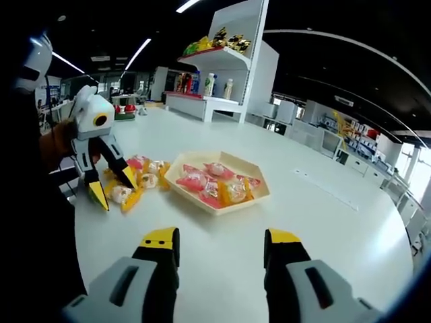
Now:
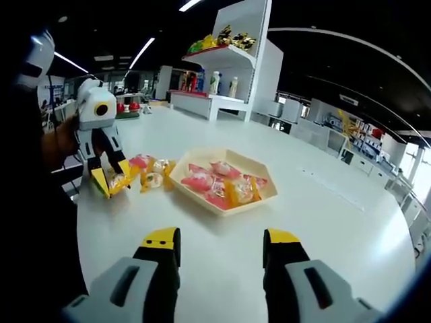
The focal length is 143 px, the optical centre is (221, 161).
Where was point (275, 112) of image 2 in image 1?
[270, 113]
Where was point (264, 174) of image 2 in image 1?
[257, 175]
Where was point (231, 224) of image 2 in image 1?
[225, 223]
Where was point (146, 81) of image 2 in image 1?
[142, 82]
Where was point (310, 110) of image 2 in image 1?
[305, 111]
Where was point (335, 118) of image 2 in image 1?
[330, 119]
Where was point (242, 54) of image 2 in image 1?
[237, 56]
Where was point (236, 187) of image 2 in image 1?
[229, 187]
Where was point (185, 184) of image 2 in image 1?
[180, 185]
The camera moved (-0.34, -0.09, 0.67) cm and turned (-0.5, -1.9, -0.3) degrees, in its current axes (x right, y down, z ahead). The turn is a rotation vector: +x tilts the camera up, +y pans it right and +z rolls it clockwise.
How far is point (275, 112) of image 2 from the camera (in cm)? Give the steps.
Match in image 1: (270, 113)
Lens distortion: too large to triangulate
Estimated depth: about 233.5 cm
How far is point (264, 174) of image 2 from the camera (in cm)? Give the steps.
Match in image 1: (257, 175)
Lens distortion: small
Without the rotation = (257, 175) rotated by (0.5, 1.9, 0.3) degrees = (262, 174)
Disparity in x = 262 - 264 = -2 px, too small to triangulate
Estimated depth: about 31.1 cm
